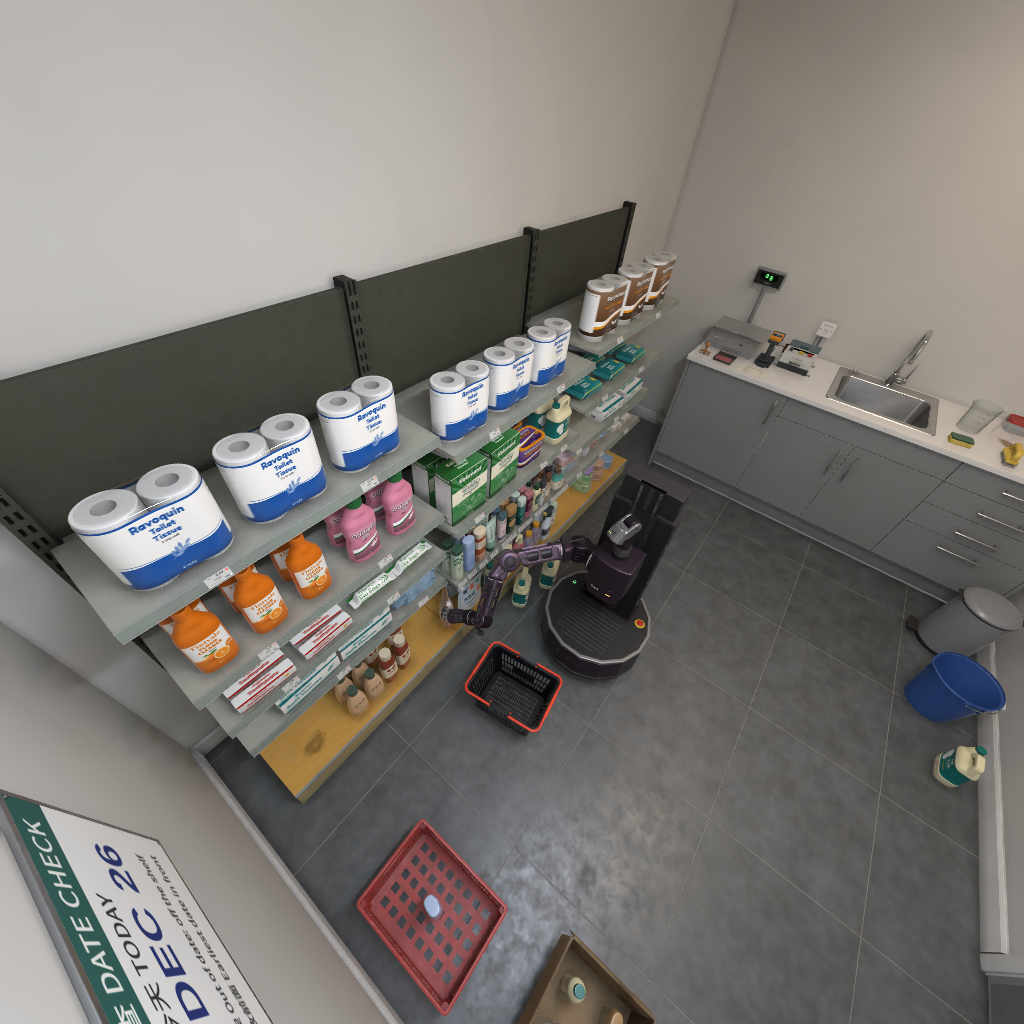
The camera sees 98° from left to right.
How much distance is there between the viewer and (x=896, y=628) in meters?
2.520

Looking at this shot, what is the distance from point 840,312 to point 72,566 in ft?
11.945

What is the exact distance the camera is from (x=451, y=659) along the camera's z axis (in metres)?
2.180

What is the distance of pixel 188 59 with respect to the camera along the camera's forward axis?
2.736ft

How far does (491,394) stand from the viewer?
1.536m

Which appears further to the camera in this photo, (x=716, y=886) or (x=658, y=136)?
(x=658, y=136)

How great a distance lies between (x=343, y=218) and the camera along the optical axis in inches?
47.61

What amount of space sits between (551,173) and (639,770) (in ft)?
8.290

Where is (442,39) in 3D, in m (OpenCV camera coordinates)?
(-0.188, -1.277, 1.186)

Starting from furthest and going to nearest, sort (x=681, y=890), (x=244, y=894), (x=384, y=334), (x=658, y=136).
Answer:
(x=658, y=136) → (x=681, y=890) → (x=384, y=334) → (x=244, y=894)

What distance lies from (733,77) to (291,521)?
3.241 metres

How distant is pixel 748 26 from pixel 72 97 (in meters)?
3.063

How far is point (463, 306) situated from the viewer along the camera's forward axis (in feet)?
5.515

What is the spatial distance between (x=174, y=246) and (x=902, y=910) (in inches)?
121.62

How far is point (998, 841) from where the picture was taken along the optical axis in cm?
174.3

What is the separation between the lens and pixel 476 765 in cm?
186.4

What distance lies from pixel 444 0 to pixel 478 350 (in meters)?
0.980

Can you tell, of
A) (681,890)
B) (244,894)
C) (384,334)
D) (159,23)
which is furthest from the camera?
(681,890)

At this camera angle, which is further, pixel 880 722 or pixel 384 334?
pixel 880 722

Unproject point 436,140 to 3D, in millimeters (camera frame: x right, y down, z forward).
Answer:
(-226, -1113, 1315)

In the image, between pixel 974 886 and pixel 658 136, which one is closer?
pixel 974 886

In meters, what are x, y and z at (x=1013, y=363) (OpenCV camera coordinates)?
(2.657, -0.787, 2.326)

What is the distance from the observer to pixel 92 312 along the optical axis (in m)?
0.899
